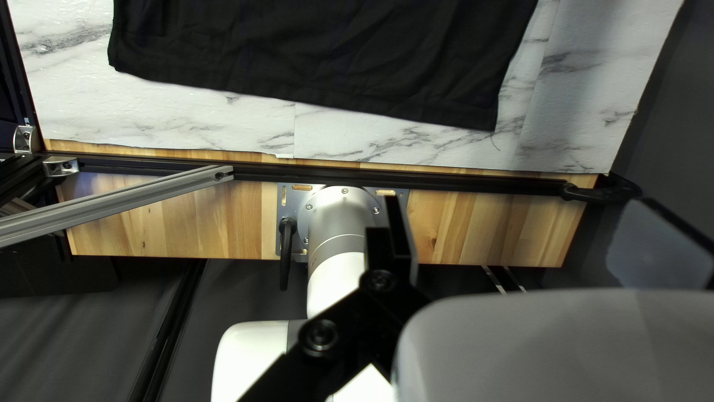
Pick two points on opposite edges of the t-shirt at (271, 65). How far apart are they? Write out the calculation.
True size ≈ 47.1 cm
Opposite edges: (111, 65), (508, 65)
Size in the image = 508 - 111 = 397 px
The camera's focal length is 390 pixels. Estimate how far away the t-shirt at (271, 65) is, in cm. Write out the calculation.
Depth = focal length * true size / size in the image = 390 * 47.1 / 397 = 46.3 cm
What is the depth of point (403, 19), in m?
0.45
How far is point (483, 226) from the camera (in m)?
0.61
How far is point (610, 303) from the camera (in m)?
0.08
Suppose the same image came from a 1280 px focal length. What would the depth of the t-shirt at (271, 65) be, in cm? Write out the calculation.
Depth = focal length * true size / size in the image = 1280 * 47.1 / 397 = 151.9 cm
